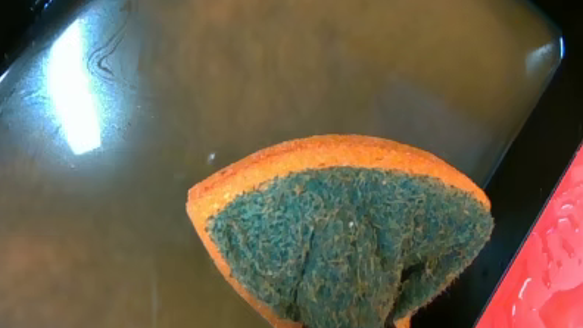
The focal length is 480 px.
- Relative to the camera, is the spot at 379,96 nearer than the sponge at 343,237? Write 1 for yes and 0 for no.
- 0
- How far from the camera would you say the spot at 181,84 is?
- 182 mm
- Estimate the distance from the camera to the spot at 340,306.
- 85 mm
